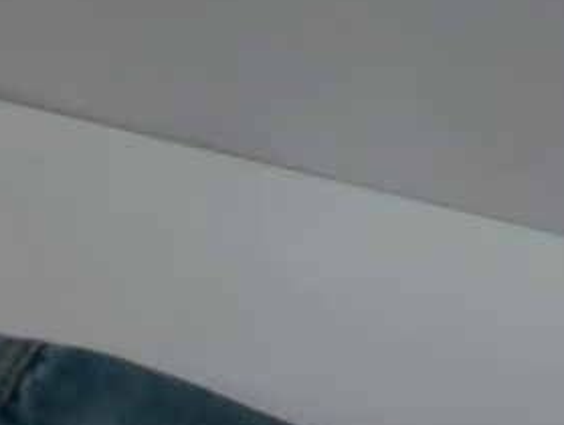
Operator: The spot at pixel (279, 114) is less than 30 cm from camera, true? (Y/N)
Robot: N
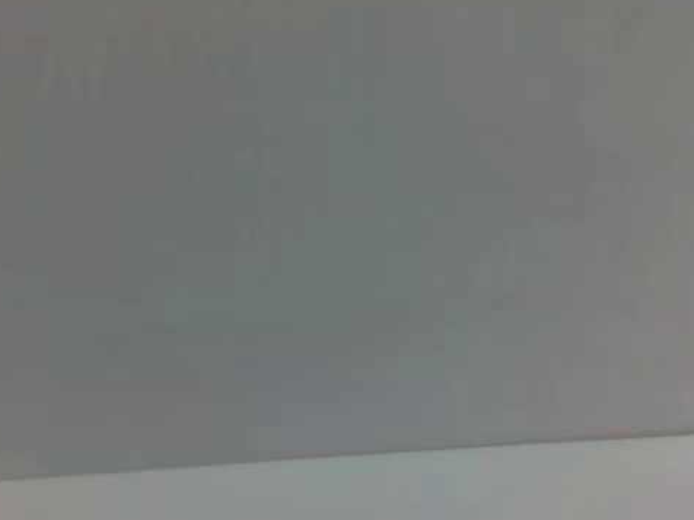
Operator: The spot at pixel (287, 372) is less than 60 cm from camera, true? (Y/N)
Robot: Y
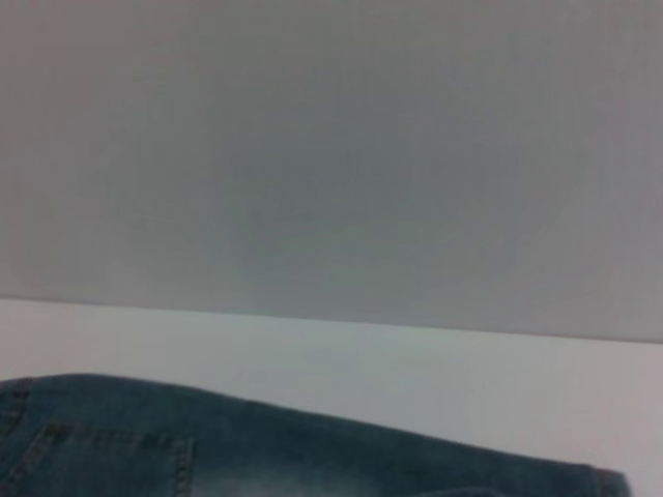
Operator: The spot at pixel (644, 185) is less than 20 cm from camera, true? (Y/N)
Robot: N
